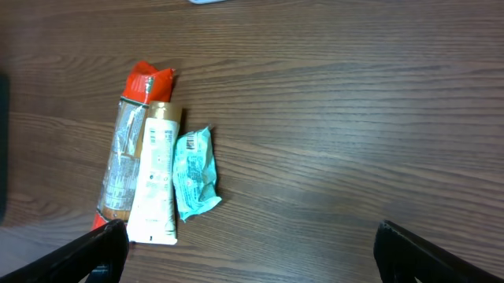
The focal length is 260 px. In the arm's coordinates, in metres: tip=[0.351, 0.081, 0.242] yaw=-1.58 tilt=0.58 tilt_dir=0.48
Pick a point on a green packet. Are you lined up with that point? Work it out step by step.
Green packet: at (194, 172)
Going straight down, the gripper lands at: (307, 181)
Gap right in the picture ≈ -0.150 m
Gap up in the picture ≈ 0.010 m
Picture right, in the arm's axes = (cos(yaw), sin(yaw)) = (cos(-1.58), sin(-1.58)) = (-0.009, -1.000)
Picture up, in the arm's axes = (-sin(yaw), cos(yaw)) = (1.000, -0.009)
Move = gap right × picture right + gap up × picture up = -0.150 × (-0.009, -1.000) + 0.010 × (1.000, -0.009) = (0.011, 0.150) m
Goal = tip + move = (0.351, 0.081) + (0.011, 0.150) = (0.362, 0.231) m
Distance to move = √(0.011² + 0.150²) = 0.150 m
Lined up (within 0.02 m)? 0.150 ≥ 0.02, so no
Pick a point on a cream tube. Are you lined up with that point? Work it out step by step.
Cream tube: at (151, 223)
Going straight down, the gripper lands at: (307, 181)
Gap right in the picture ≈ -0.223 m
Gap up in the picture ≈ -0.067 m
Picture right, in the arm's axes = (cos(yaw), sin(yaw)) = (cos(-1.58), sin(-1.58)) = (-0.009, -1.000)
Picture up, in the arm's axes = (-sin(yaw), cos(yaw)) = (1.000, -0.009)
Move = gap right × picture right + gap up × picture up = -0.223 × (-0.009, -1.000) + (-0.067) × (1.000, -0.009) = (-0.065, 0.224) m
Goal = tip + move = (0.351, 0.081) + (-0.065, 0.224) = (0.286, 0.305) m
Distance to move = √((-0.065)² + 0.224²) = 0.233 m
Lined up (within 0.02 m)? 0.233 ≥ 0.02, so no
